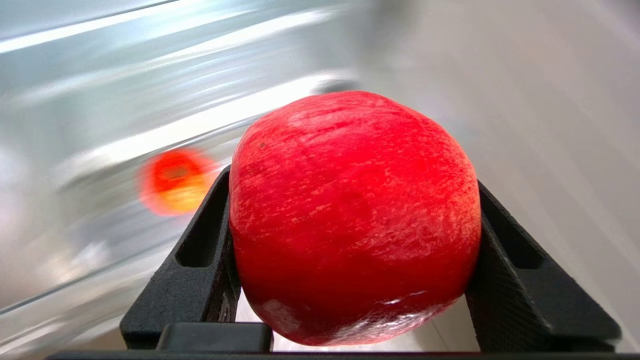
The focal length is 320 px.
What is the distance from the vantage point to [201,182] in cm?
43.2

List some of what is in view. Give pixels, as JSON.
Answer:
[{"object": "deep red smooth fruit", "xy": [352, 214]}]
